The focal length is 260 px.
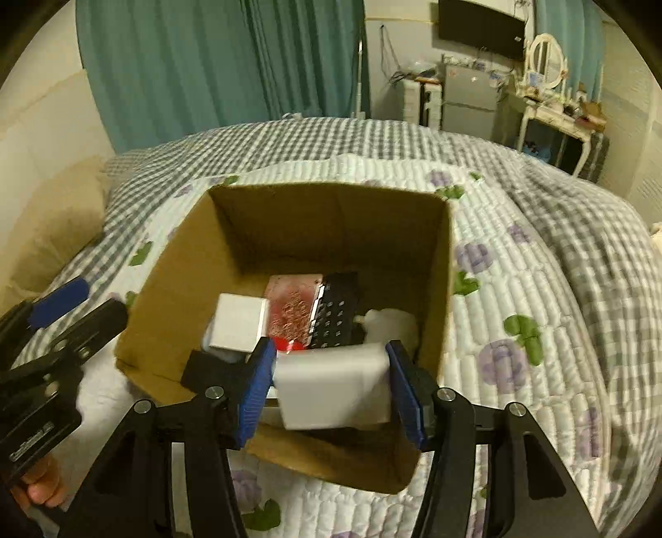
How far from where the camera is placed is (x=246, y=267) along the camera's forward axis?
294 mm

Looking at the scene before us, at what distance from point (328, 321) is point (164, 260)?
0.156 meters

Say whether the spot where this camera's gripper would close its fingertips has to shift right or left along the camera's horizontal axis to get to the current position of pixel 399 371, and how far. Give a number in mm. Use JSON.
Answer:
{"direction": "right", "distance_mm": 25}

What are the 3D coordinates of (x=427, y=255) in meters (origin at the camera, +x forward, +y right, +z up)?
(0.218, 0.087, 0.021)

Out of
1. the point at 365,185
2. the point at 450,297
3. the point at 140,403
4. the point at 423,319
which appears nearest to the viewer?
the point at 140,403

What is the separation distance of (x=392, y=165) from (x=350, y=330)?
11.20 inches

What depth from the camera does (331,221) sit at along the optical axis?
224 millimetres

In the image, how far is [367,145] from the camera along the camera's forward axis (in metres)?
0.409

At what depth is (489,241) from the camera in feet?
0.809

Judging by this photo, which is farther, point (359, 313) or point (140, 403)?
point (359, 313)

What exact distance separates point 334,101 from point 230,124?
3.080 ft

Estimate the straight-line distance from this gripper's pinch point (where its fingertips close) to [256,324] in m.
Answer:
0.109

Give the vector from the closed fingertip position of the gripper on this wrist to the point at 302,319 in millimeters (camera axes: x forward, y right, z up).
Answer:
(99, -27, -1)

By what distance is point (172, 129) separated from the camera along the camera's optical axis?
39.34 inches

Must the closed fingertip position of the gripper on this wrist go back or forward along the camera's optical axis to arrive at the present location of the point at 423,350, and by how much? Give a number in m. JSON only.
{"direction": "forward", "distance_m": 0.031}

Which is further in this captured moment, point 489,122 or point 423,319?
point 489,122

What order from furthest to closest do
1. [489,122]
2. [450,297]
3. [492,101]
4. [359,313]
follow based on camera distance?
1. [489,122]
2. [492,101]
3. [359,313]
4. [450,297]

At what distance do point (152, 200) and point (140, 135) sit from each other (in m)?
0.940

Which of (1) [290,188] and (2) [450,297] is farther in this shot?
(1) [290,188]

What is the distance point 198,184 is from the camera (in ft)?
1.330

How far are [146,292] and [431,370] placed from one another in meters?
0.215

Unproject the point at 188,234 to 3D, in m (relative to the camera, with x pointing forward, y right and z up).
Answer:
(0.208, -0.131, 0.040)

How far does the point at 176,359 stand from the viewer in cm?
20.6

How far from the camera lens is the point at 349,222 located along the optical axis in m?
0.219

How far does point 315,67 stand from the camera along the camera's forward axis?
1.597 m

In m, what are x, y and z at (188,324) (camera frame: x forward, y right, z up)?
(0.222, -0.141, -0.046)

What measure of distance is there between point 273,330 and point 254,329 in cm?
2.0
